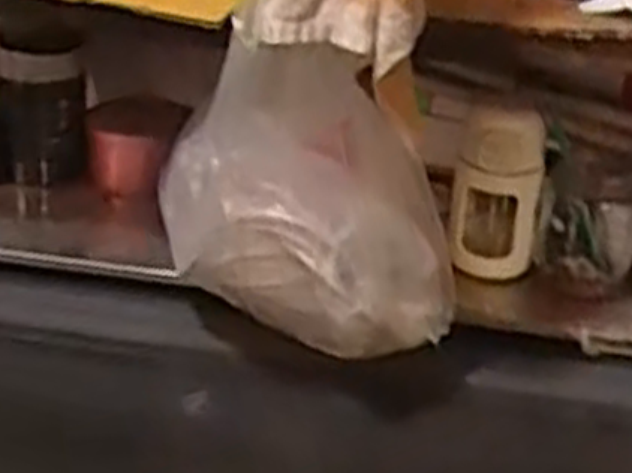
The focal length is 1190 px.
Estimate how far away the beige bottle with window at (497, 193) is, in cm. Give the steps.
Edges: (507, 104), (486, 281)
True size ≈ 15.4 cm
Apparent size = √((507 - 486)² + (281 - 104)²) = 178 px
Depth = focal length × true size / apparent size = 1190 × 15.4 / 178 = 103.0 cm
